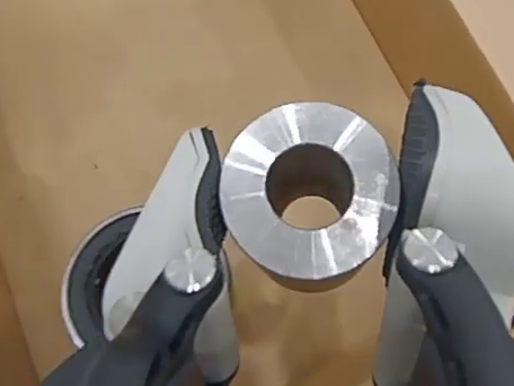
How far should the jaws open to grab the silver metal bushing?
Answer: 4 centimetres
